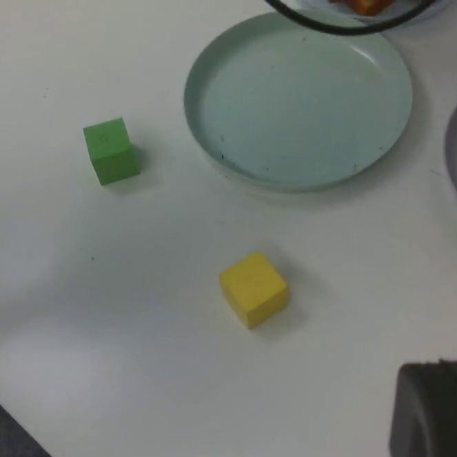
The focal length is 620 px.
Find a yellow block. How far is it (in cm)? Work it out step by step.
Pixel: (251, 281)
Endpoints: (238, 263), (272, 315)
Apparent size = √((272 − 238)² + (315 − 263)²) = 62 px
Real size ≈ 4.5 cm
Depth = focal length × real size / apparent size = 620 × 4.5 / 62 = 45.0 cm
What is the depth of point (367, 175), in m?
0.501
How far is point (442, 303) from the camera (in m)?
0.446
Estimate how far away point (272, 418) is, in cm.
42.3
